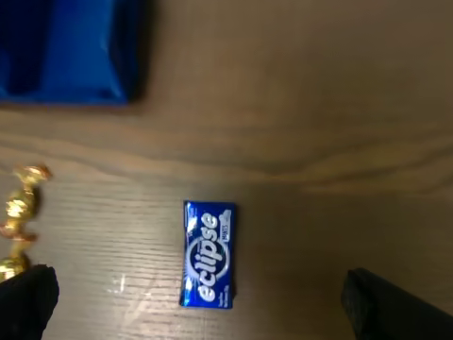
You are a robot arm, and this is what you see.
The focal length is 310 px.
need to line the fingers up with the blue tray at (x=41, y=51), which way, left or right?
Left, judging by the image.

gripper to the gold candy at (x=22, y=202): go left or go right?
The answer is left.

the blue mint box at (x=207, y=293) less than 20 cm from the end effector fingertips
Yes

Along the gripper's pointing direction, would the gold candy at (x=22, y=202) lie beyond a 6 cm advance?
Yes

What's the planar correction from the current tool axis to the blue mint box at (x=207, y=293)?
The gripper should go 2 mm to the right and 107 mm down.

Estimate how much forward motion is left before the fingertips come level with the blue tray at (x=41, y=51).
Still 207 mm.

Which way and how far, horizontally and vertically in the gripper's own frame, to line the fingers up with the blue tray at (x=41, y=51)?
The in-plane displacement from the gripper axis to the blue tray at (x=41, y=51) amounts to 143 mm to the left and 41 mm up.

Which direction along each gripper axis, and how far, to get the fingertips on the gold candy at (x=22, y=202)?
In the end effector's own frame, reaching the gold candy at (x=22, y=202) takes a move of 146 mm to the left, 63 mm down and 128 mm forward.

